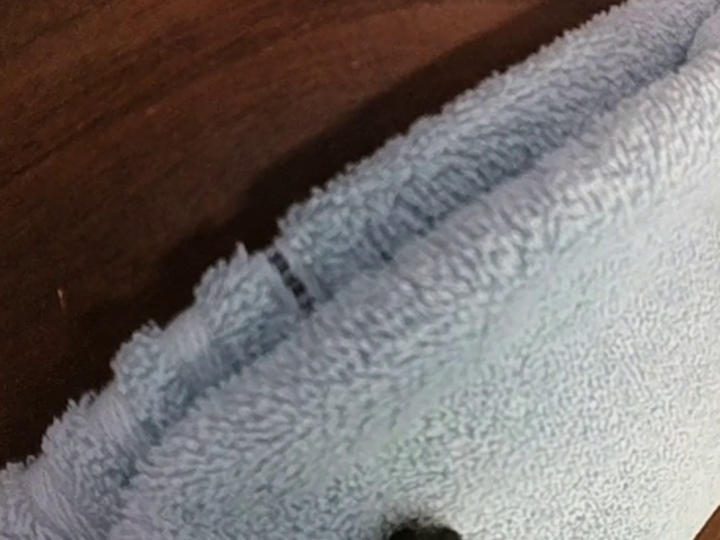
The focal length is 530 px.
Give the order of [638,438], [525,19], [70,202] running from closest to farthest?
[70,202]
[525,19]
[638,438]

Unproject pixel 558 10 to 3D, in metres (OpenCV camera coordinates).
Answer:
(0.037, -0.050, 0.088)

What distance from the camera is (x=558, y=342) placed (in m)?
0.089

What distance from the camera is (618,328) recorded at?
0.316 feet

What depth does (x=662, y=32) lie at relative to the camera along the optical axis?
0.271ft

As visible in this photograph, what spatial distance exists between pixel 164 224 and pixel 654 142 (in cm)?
7.0

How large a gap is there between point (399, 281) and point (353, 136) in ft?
0.084

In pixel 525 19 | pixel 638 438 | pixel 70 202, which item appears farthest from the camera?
pixel 638 438

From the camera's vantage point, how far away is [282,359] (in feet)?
0.211

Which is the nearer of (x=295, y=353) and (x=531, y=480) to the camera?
(x=295, y=353)

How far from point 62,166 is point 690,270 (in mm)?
123

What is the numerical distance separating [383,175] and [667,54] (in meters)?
0.062

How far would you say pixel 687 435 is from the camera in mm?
117

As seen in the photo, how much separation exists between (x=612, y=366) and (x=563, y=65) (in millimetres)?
60

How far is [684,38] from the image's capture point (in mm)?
84

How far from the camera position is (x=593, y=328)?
92 millimetres

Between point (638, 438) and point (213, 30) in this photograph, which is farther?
point (638, 438)

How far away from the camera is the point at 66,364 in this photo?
0.221 feet

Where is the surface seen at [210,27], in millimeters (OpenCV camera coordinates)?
(-21, -33, 66)

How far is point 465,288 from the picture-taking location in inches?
2.49

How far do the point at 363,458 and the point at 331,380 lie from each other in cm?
1.8

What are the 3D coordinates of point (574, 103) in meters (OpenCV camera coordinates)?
(0.034, -0.027, 0.078)
